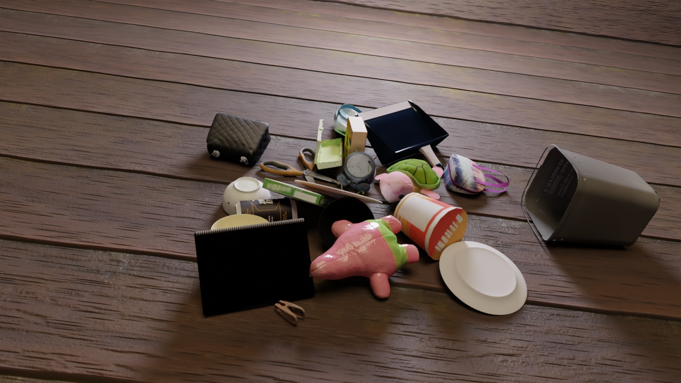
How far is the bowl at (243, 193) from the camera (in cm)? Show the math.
Edges: (224, 210), (269, 190)
True size: about 11.5 cm
Size in the image = sqrt((269 - 224)^2 + (210 - 190)^2) = 49 px
Focal length: about 490 px
Distance from the camera = focal length * true size / size in the image = 490 * 11.5 / 49 = 115.0 cm
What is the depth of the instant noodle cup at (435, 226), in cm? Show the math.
Edges: (405, 195), (456, 242)
True size: about 15.4 cm
Size in the image = sqrt((456 - 405)^2 + (242 - 195)^2) = 69 px
Distance from the camera = focal length * true size / size in the image = 490 * 15.4 / 69 = 109.4 cm
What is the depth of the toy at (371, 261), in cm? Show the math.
Edges: (313, 260), (419, 259)
True size: about 21.0 cm
Size in the image = sqrt((419 - 313)^2 + (260 - 259)^2) = 106 px
Distance from the camera = focal length * true size / size in the image = 490 * 21.0 / 106 = 97.1 cm
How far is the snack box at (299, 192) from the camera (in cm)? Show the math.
Edges: (263, 183), (328, 202)
True size: about 15.5 cm
Size in the image = sqrt((328 - 263)^2 + (202 - 183)^2) = 68 px
Distance from the camera = focal length * true size / size in the image = 490 * 15.5 / 68 = 111.7 cm
